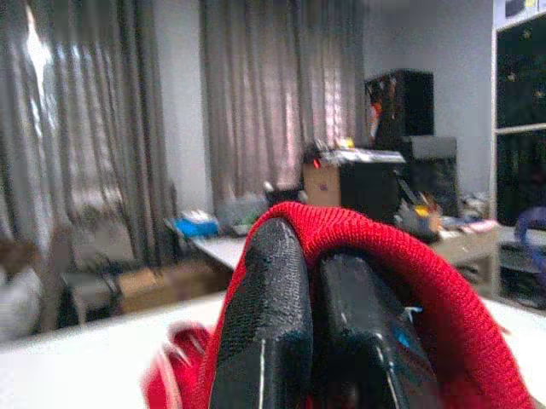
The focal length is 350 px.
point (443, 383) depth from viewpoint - 0.08 metres
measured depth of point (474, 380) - 0.07 metres
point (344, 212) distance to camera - 0.08 metres
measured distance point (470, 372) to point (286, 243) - 0.05 metres
